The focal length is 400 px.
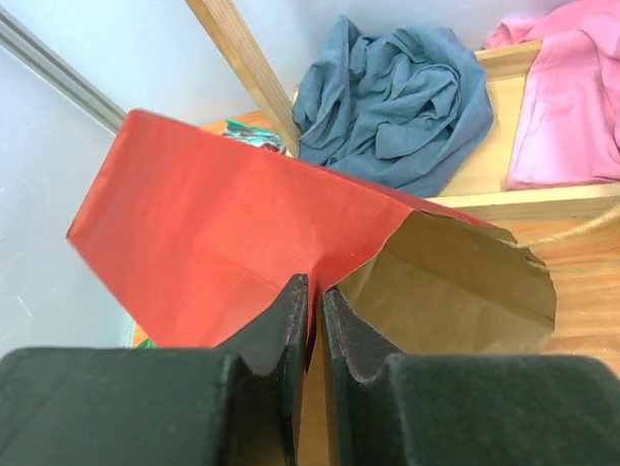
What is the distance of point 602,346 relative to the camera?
1.326 feet

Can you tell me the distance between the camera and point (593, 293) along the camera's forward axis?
0.425 m

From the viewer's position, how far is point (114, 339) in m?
0.655

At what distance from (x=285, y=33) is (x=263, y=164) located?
466 mm

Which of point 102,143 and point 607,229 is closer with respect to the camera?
point 607,229

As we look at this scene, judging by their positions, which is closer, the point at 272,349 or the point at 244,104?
the point at 272,349

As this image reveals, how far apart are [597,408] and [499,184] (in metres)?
0.529

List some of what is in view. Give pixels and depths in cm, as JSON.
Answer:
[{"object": "cloth", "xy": [400, 104], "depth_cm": 49.1}, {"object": "bag", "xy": [218, 225], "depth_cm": 18.9}]

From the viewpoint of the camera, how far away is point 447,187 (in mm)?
527

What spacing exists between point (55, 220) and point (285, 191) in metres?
0.555

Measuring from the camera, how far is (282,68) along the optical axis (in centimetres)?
63.0

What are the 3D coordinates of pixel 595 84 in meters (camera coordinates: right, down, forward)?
(0.360, -0.188, 0.490)

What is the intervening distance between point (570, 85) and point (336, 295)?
0.558 meters

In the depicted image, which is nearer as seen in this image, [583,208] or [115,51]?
[583,208]

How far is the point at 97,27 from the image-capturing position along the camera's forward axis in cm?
56.6

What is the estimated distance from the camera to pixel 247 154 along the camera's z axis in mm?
195

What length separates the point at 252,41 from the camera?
1.419ft

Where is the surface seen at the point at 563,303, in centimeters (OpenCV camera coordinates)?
(28.4, 7.9, 43.2)
